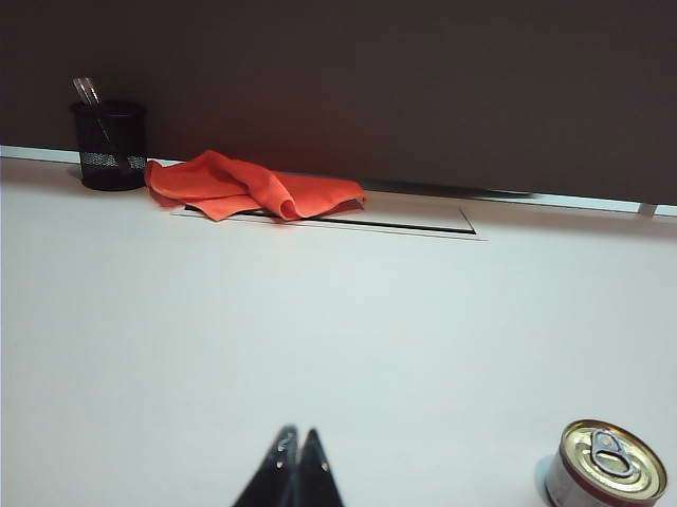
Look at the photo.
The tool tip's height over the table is 16.5 centimeters.
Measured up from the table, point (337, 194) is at 2.1 centimeters.
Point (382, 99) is 13.9 centimeters above the table.
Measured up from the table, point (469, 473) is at 0.0 centimeters.
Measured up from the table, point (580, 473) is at 3.6 centimeters.
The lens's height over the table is 24.2 centimeters.
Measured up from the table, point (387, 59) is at 19.0 centimeters.
